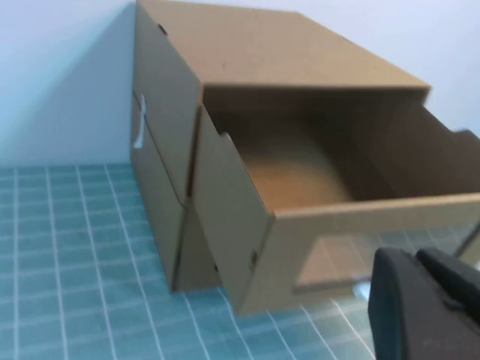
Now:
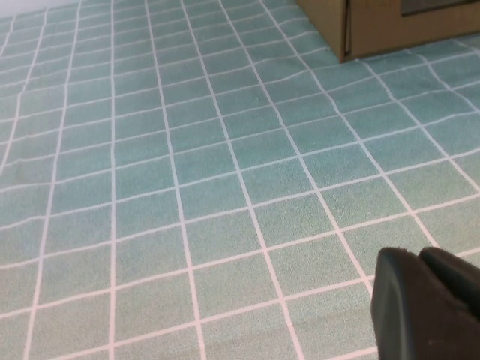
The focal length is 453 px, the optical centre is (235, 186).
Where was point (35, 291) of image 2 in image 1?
out of view
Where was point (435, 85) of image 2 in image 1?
[231, 331]
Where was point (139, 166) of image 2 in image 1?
out of view
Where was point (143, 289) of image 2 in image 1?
out of view
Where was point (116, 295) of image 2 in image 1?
out of view
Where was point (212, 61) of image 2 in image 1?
[67, 276]
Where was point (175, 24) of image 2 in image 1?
[40, 221]
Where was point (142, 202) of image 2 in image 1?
out of view
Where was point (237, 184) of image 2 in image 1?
out of view
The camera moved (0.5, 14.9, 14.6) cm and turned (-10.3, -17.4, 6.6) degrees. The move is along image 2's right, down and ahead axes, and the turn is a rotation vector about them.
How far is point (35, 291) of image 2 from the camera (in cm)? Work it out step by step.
Match in image 1: out of view, so can't triangulate
Depth ≈ 28.4 cm
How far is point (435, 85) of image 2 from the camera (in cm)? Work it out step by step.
Match in image 1: (231, 331)
Lens distortion: small
With the camera's turn undone = (231, 331) rotated by (10.3, 17.4, -6.6) degrees = (382, 241)
Disparity in y = 241 - 85 = 156 px
Pixels from centre = 241 - 186 = 55 px
Depth = (focal length × move down - pixels from centre × move ahead) / disparity = (453 × 14.9 - 55 × 14.6) / 156 = (6749.7 - 803) / 156 = 5946.7 / 156 = 38.1 cm
